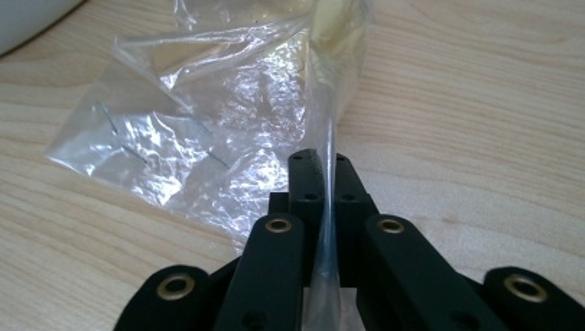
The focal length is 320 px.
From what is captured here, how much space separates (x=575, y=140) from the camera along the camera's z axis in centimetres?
12.8

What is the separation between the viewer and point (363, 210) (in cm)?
7.9

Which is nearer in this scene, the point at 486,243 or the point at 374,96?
the point at 486,243

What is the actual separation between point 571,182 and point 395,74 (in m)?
0.081

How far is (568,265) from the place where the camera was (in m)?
0.105

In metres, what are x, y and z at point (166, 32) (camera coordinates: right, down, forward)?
(-0.065, -0.069, 0.161)

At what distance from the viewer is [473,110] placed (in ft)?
0.445

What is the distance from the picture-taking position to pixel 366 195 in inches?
3.21

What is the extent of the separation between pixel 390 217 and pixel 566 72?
5.38 inches

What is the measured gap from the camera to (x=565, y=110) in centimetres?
13.5

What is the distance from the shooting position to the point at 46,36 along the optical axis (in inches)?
6.41

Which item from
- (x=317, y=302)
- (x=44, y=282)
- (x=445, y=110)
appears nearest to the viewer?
(x=317, y=302)

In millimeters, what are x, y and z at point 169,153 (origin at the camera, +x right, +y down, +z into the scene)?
(-42, -4, 107)

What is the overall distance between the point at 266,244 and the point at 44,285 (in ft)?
0.292

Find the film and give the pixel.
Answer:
(201, 129)

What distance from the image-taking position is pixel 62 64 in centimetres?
15.3

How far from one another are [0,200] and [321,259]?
0.126 metres

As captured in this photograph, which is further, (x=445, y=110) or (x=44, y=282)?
(x=445, y=110)
